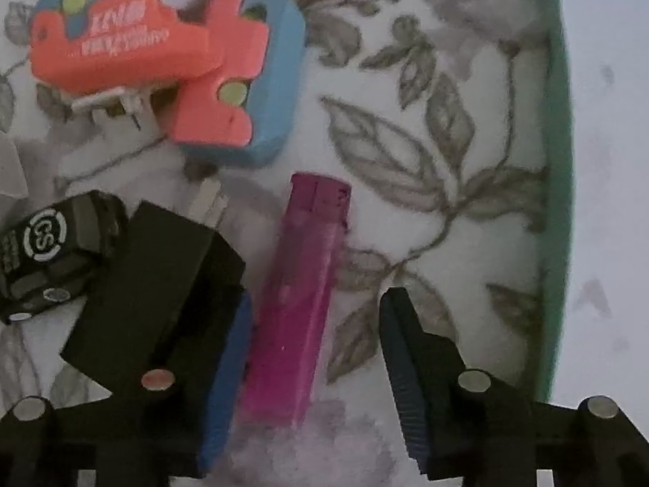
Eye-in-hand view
**Question:** Which side, left or right, should the arm veer to deliberately nudge the black toy car at (x=54, y=254)?
**Answer:** Left

**Question:** Which appears later when sweeping across the photo from left to right, the purple lighter at (x=300, y=301) or the black toy car at (x=54, y=254)?
**Answer:** The purple lighter

**Question:** Suppose the photo fades out column by column, beginning on the right. Is the mint-rimmed white tray at (x=563, y=122) gone before the middle of the picture?
**Answer:** Yes

**Question:** To tow the black charger plug at (x=154, y=294) further from the centre of the photo, which side of it should the rope be tied to, right or left?
**Answer:** Left

